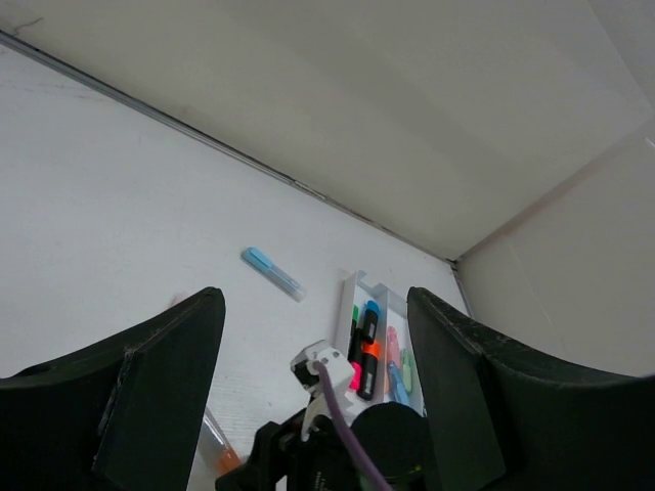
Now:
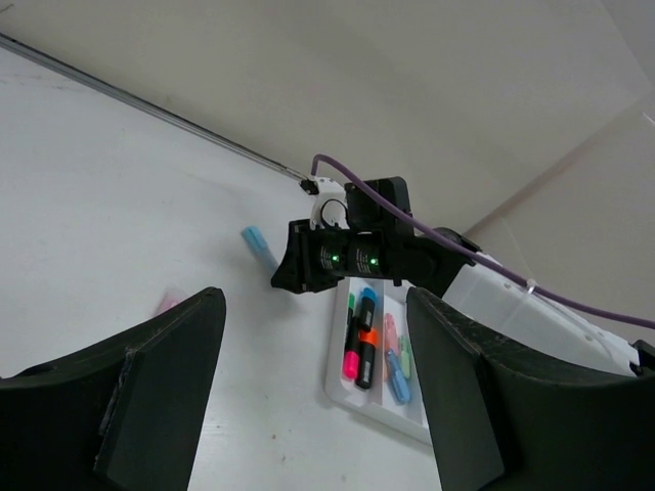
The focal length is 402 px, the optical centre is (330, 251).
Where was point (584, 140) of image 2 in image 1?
[587, 163]
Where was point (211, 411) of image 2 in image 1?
[216, 415]
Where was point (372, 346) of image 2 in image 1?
[374, 358]
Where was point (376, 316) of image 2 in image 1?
[379, 329]
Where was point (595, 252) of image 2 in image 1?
[596, 272]
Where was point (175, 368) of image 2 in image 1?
on the gripper
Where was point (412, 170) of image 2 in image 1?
[418, 186]
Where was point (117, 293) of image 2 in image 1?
[129, 296]
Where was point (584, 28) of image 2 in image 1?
[588, 55]
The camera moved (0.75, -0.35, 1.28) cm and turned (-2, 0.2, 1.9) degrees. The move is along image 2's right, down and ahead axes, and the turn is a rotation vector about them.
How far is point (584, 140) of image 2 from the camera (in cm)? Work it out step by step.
Match in image 1: (587, 163)
Lens distortion: small
Without the rotation = (587, 163) rotated by (2, -0.2, -1.9) degrees = (584, 140)
Parallax in x = 584 - 584 = 0 px, too small to triangulate
Depth ~ 89.6 cm
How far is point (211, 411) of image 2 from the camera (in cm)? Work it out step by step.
Match in image 1: (216, 415)
Lens distortion: small
Without the rotation = (216, 415) rotated by (2, -0.2, -1.9) degrees = (221, 403)
Parallax in x = 221 - 211 = 10 px
Pixels from centre = 221 - 330 = -109 px
Depth = (focal length * move right - pixels from centre * move ahead) / parallax = (402 * 0.75 - (-109) * 1.28) / 10 = (301.5 - (-139.52)) / 10 = 441.02 / 10 = 44.1 cm
